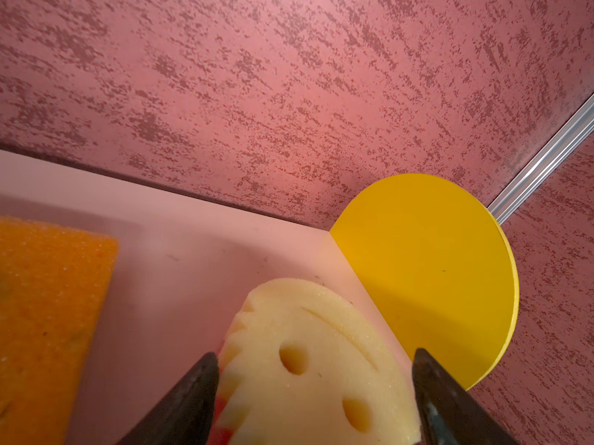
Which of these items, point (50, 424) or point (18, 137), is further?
point (18, 137)

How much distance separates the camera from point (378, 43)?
248 mm

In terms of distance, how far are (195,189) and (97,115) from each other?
9.7 cm

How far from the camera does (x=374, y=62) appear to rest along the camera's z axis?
0.258 metres

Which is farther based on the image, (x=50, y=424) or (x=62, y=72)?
(x=62, y=72)

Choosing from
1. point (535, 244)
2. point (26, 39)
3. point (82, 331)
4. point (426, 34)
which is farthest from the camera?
point (535, 244)

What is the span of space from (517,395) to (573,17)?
0.589 meters

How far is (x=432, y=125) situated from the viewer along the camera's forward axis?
0.333 metres

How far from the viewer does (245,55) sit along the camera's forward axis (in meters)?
0.222

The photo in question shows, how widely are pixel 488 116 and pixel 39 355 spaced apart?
50.0 centimetres

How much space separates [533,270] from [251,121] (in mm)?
595

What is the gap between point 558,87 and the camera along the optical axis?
37.6cm

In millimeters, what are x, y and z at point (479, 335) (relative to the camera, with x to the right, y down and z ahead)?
(136, 79, 177)

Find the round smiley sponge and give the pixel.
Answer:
(320, 385)

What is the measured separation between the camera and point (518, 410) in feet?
1.472

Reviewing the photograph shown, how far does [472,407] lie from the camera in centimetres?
6.4

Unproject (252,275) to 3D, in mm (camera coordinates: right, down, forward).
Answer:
(-33, 38, 195)

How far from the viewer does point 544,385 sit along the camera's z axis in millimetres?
426
